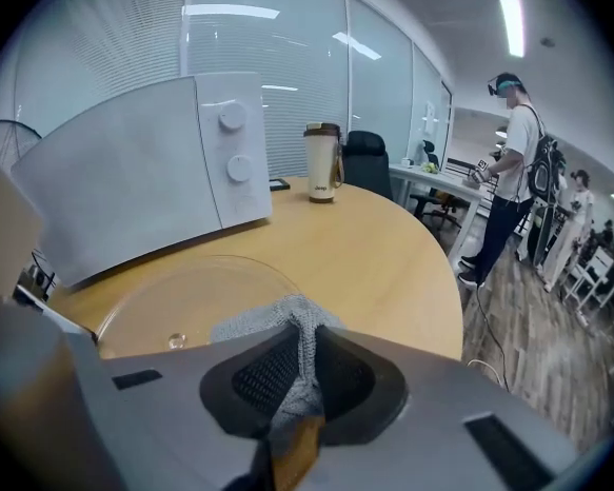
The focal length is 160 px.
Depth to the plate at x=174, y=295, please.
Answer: 15 centimetres
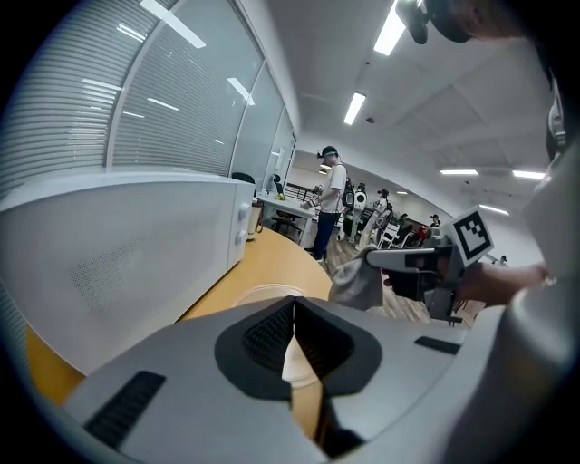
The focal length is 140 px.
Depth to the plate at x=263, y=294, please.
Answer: 34 centimetres
